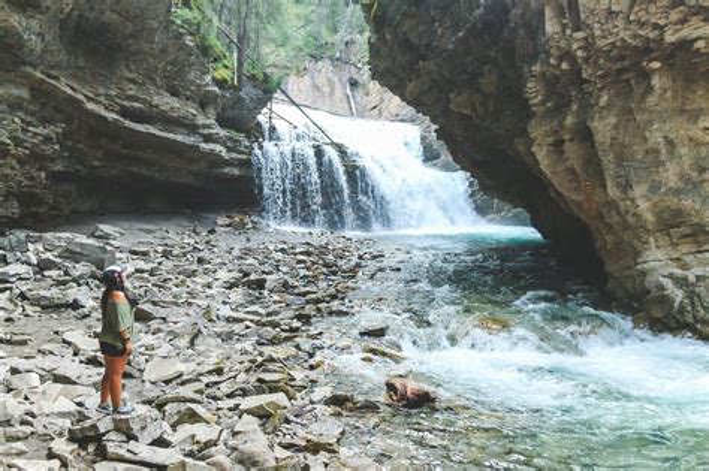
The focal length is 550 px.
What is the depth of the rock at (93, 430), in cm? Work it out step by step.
Edge pixels: (67, 436), (113, 423)
Real span ≈ 36.1 cm
Apparent span = √((113 - 67)² + (436 - 423)²) = 48 px
Distance from the camera = focal length · real span / apparent span = 550 · 36.1 / 48 = 413.6 cm
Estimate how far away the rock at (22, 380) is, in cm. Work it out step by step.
Edge pixels: (7, 383), (40, 378)
Real span ≈ 31.0 cm
Apparent span = √((40 - 7)² + (383 - 378)²) = 33 px
Distance from the camera = focal length · real span / apparent span = 550 · 31.0 / 33 = 516.7 cm
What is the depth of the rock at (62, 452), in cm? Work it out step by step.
Edge pixels: (67, 440), (67, 470)
Real span ≈ 21.9 cm
Apparent span = 470 - 440 = 30 px
Distance from the camera = focal length · real span / apparent span = 550 · 21.9 / 30 = 401.5 cm
